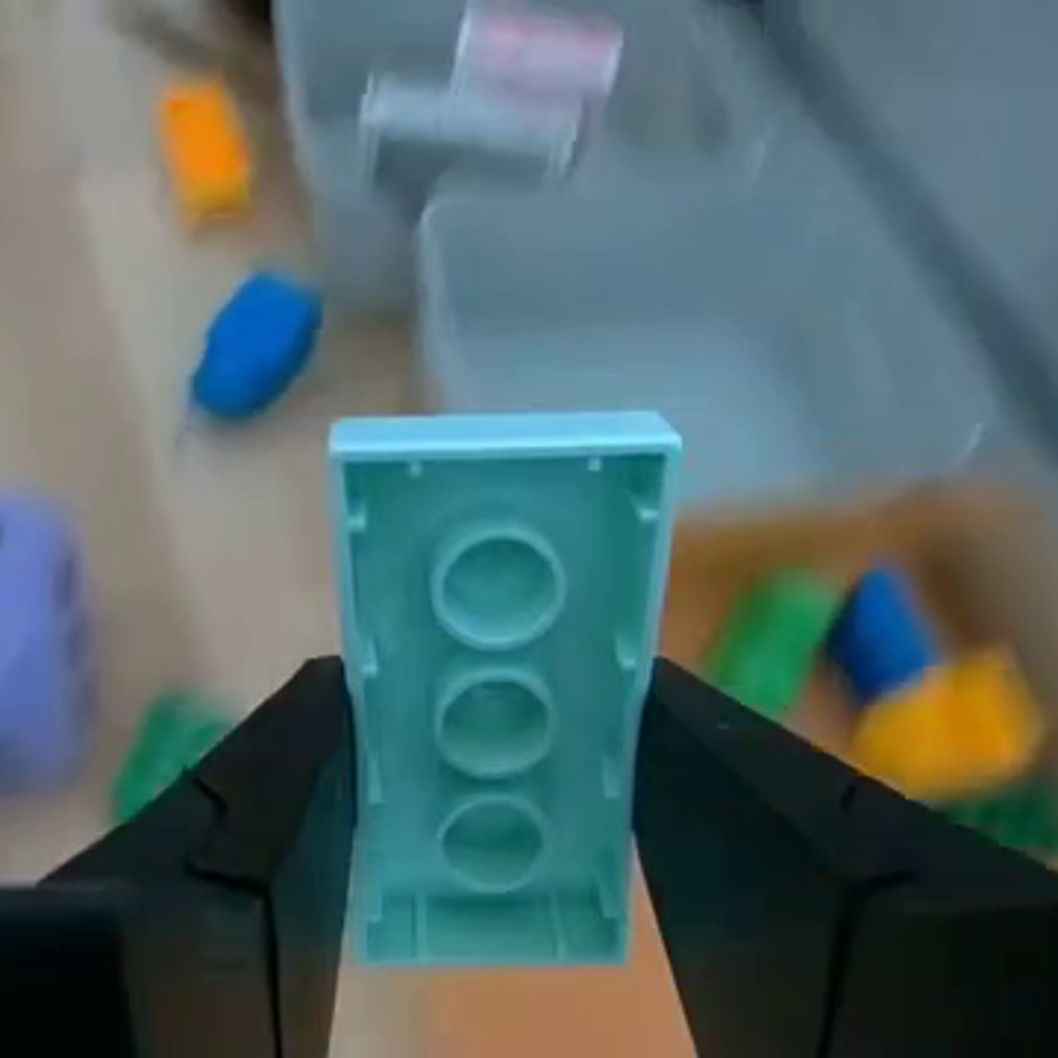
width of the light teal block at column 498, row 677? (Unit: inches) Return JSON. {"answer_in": 1.2}
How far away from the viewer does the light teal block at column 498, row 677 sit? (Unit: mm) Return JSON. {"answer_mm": 93}
